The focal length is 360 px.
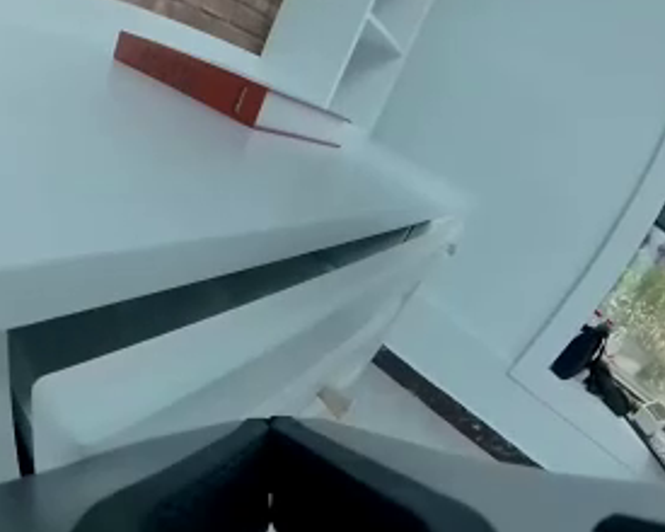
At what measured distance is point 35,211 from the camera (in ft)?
0.208

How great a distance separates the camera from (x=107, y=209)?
0.263 ft

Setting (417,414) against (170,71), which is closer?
(170,71)

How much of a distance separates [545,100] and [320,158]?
1.090 meters

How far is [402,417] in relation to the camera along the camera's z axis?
1.283m

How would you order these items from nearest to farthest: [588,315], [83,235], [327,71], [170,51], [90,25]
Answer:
1. [83,235]
2. [170,51]
3. [90,25]
4. [327,71]
5. [588,315]

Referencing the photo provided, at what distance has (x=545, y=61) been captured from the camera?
39.58 inches

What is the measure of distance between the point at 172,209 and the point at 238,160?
88 mm

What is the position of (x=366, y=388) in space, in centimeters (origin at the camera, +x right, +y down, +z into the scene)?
(13.2, 45.4, 134.1)

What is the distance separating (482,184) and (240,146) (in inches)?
44.40

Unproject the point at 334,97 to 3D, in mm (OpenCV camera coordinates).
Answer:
(17, -490, 1007)

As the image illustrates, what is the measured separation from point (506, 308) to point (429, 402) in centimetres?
46.8

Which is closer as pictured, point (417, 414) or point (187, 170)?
point (187, 170)

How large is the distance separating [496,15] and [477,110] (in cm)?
32.7

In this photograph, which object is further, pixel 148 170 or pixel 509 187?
pixel 509 187

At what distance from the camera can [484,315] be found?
49.52 inches

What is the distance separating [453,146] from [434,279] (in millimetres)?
464

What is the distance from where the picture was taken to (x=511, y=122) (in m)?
1.093

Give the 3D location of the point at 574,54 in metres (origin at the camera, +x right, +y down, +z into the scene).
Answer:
(0.779, -0.639, 0.965)

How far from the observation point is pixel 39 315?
0.189 ft

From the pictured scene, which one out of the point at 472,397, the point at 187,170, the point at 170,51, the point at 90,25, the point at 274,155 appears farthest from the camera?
the point at 472,397

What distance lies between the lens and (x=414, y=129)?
1226 mm

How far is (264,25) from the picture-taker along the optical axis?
83.8 cm
